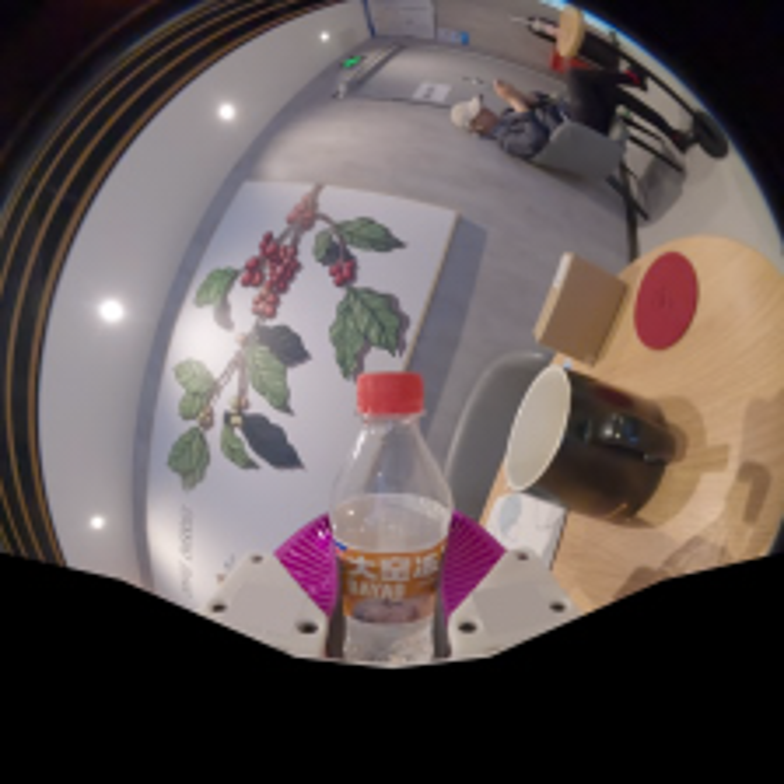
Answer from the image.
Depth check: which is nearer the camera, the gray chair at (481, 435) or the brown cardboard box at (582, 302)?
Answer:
The brown cardboard box
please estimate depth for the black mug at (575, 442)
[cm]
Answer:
Approx. 14.1 centimeters
